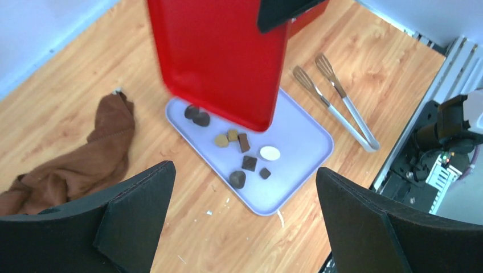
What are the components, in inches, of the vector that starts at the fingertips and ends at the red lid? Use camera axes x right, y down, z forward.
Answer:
(-1.1, -4.4, 5.5)
